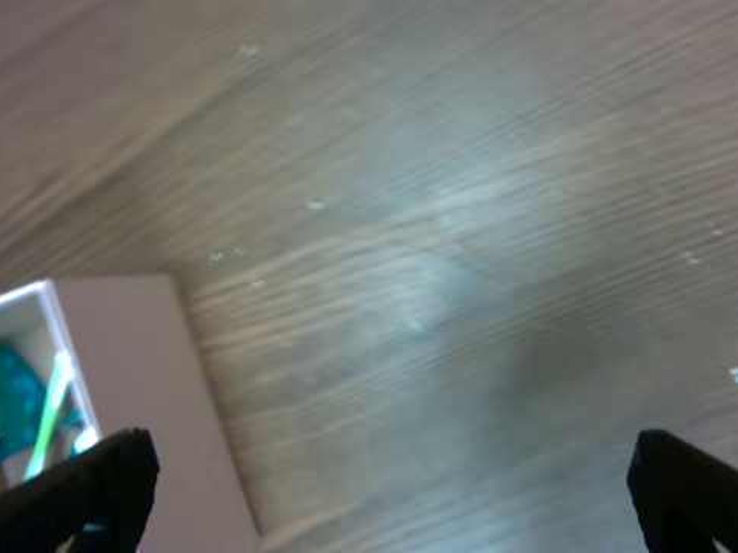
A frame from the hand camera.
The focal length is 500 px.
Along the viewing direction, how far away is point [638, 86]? I'd say 0.269 m.
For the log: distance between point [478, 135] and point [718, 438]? Approximately 0.216 m.
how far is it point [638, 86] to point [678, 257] My estimate is 0.097 m.
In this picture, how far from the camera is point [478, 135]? Around 0.291 m.
